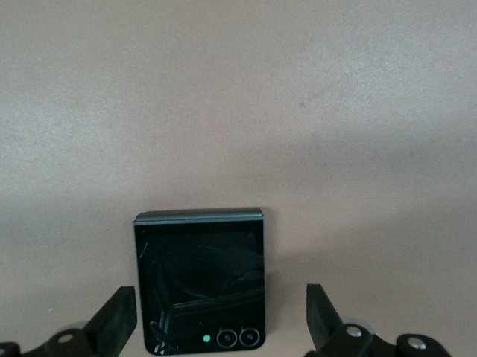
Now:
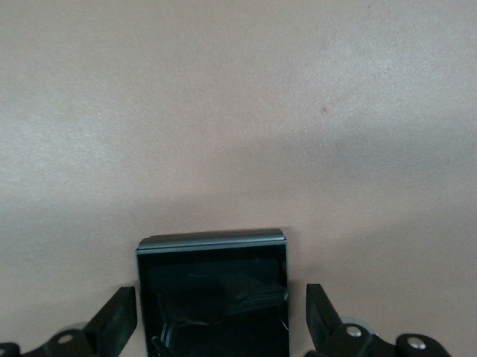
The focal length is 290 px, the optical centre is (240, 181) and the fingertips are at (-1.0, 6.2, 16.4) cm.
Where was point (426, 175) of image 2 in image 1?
[391, 164]
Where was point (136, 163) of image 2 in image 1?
[135, 147]
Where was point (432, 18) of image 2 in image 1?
[400, 26]
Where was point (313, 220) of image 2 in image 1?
[290, 201]
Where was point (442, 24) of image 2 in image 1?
[408, 31]
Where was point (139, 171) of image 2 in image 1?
[138, 154]
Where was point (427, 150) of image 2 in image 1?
[392, 143]
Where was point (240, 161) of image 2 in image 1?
[227, 147]
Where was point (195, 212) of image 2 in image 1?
[187, 191]
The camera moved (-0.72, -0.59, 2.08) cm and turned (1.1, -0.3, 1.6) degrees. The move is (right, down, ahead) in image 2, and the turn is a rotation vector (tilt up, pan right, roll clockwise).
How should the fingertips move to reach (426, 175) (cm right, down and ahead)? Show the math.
In image 1: (391, 164)
Lens distortion: small
Without the rotation = (391, 164) rotated by (-1.1, 0.3, -1.6) degrees = (392, 165)
Parallax in x = 392 - 426 = -34 px
Pixels from centre = 392 - 240 = 152 px
Depth = (focal length * move right - pixels from centre * move ahead) / parallax = (290 * (-0.72) - 152 * 2.08) / (-34) = (-208.8 - 316.16) / (-34) = -524.96 / (-34) = 15.4 cm
Right of the camera = (x - centre x) * depth / focal length = (426 - 240) * 15.4 / 290 = 9.9 cm
Down from the camera = (y - centre y) * depth / focal length = (175 - 181) * 15.4 / 290 = -0.3 cm
Offset = (right, down, depth) - fingertips = (9.9, -0.3, 15.4) - (-1.0, 6.2, 16.4) = (10.9, -6.5, -1.0) cm
If I closed now, would that point be between the fingertips? no
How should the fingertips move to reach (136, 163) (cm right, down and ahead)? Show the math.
In image 1: (135, 147)
Lens distortion: small
Without the rotation = (135, 147) rotated by (-1.1, 0.3, -1.6) degrees = (136, 156)
Parallax in y = 156 - 163 = -7 px, too small to triangulate
Depth ≈ 14.4 cm
Right of the camera = (x - centre x) * depth / focal length = (136 - 240) * 14.4 / 290 = -5.2 cm
Down from the camera = (y - centre y) * depth / focal length = (163 - 181) * 14.4 / 290 = -0.9 cm
Offset = (right, down, depth) - fingertips = (-5.2, -0.9, 14.4) - (-1.0, 6.2, 16.4) = (-4.2, -7.1, -2.0) cm
If I closed now, would that point be between the fingertips? no
